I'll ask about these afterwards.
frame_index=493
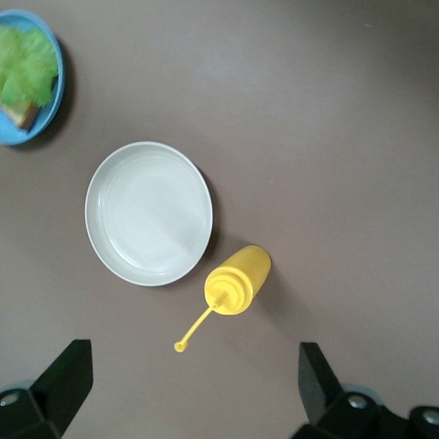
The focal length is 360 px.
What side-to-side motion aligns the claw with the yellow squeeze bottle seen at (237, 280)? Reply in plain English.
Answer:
Probably 27 mm right.
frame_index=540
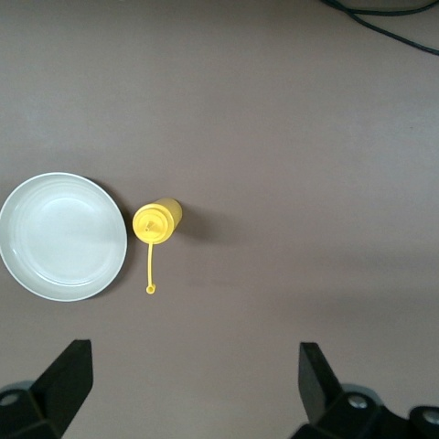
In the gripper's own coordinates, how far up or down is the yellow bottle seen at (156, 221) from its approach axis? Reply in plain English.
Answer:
Looks like 31 mm up.
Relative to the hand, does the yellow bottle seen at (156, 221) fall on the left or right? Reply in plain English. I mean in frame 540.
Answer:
Pretty sure it's left.
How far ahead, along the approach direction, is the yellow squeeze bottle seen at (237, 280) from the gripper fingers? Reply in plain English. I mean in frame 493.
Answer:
Looks like 162 mm.
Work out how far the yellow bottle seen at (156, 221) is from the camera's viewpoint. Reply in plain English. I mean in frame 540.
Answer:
399 mm.
